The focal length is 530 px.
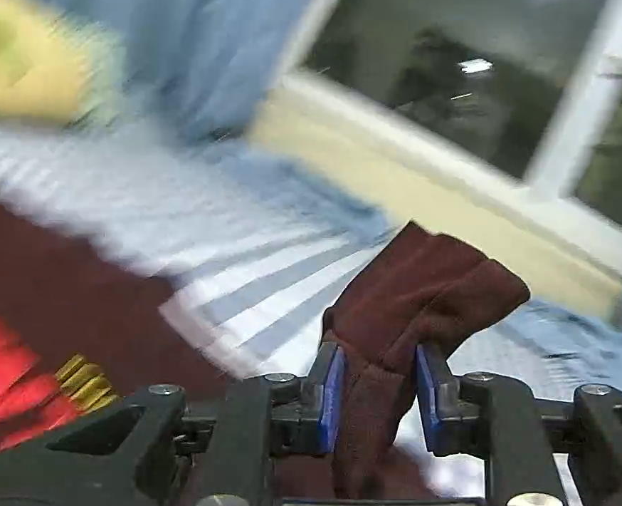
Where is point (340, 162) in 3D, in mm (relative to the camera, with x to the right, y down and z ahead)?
(77, -241, 1401)

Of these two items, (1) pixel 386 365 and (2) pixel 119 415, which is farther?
(1) pixel 386 365

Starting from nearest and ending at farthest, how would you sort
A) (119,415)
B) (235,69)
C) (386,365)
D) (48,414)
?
(119,415) < (386,365) < (48,414) < (235,69)

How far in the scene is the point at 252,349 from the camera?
50.8 cm

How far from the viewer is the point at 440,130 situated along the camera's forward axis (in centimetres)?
144.1

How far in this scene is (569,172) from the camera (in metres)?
1.33

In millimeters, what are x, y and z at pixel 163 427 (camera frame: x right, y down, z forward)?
(-25, 28, 82)

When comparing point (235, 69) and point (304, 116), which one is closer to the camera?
point (235, 69)

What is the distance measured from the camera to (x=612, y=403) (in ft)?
0.26

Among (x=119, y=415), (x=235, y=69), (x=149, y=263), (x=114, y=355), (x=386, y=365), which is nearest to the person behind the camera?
(x=119, y=415)

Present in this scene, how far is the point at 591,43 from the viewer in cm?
129.4

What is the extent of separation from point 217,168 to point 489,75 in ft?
2.64

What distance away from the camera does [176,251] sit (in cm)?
65.3

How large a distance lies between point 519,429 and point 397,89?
1483mm

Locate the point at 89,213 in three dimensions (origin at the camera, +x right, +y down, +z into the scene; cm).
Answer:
(-27.8, -4.6, 62.2)

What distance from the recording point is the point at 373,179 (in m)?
1.39

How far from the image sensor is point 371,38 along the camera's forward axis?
4.801 ft

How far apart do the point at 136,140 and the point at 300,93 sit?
486mm

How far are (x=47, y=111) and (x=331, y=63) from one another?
90.8 centimetres

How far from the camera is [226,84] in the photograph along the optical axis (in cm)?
125.3

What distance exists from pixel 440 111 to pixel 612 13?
0.61m

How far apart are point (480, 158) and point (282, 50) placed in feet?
2.03

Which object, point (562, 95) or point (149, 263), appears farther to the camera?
point (562, 95)
